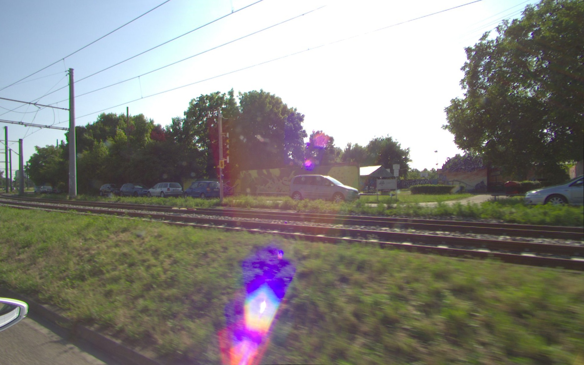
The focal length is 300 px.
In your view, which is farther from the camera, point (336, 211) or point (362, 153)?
point (362, 153)

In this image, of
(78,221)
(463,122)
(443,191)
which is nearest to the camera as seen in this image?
(78,221)

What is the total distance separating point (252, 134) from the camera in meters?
44.7

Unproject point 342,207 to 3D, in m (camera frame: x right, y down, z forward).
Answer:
(1.90, 0.71, 11.42)

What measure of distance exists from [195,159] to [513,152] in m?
31.2

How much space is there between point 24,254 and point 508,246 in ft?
28.2

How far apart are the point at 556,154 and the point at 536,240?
1578cm

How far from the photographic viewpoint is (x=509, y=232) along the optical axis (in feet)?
21.6

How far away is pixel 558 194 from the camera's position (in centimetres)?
1236

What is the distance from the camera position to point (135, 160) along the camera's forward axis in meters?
34.4

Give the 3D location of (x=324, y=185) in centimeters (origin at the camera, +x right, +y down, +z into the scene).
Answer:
(184, -14, 1721)

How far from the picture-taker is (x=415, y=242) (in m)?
6.02

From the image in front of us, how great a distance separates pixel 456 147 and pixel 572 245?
20.9 m

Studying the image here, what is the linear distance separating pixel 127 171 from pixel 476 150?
117 feet

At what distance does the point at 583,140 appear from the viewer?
1604cm

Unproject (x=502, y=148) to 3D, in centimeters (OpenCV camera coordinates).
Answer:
(1387, -253, 1970)

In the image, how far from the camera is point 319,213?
37.6 feet

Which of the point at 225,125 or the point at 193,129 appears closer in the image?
the point at 225,125

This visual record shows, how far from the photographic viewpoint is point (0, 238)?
21.4 ft

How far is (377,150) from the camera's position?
70.9m

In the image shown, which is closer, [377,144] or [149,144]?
[149,144]

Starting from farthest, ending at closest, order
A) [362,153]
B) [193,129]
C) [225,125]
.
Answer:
[362,153] > [193,129] > [225,125]

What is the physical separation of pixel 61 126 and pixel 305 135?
33592 mm
